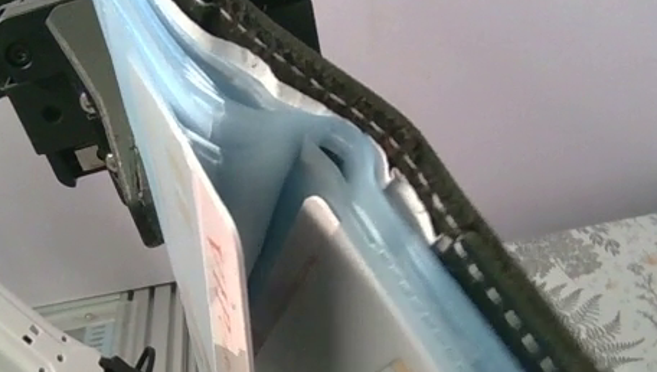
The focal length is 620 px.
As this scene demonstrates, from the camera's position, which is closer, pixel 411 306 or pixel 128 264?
pixel 411 306

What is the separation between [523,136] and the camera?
0.788m

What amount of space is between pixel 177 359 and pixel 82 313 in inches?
6.87

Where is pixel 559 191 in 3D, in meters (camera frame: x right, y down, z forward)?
(0.293, 0.009, 0.839)

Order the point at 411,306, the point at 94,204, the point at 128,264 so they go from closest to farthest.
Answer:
the point at 411,306, the point at 94,204, the point at 128,264

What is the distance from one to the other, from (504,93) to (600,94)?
116 millimetres

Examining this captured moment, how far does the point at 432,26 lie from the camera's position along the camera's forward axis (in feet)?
2.291

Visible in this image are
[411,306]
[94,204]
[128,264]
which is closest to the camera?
[411,306]

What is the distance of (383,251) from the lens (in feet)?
0.254

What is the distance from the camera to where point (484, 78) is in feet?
2.430

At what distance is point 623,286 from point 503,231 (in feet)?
0.561

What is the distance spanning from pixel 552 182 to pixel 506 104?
137 mm

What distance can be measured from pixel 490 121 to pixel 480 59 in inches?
3.18

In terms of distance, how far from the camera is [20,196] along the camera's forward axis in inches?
28.05

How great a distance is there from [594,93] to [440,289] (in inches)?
30.27

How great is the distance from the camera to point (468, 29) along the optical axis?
2.325 ft

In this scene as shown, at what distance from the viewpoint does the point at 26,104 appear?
0.204 m

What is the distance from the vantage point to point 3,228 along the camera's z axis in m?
0.729

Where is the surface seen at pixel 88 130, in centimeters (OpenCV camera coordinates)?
(-8.5, -2.0, 21.1)

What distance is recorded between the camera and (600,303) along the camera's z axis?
0.705m

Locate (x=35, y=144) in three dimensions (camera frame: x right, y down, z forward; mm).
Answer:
(-104, -15, 209)

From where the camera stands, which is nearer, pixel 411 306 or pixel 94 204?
pixel 411 306
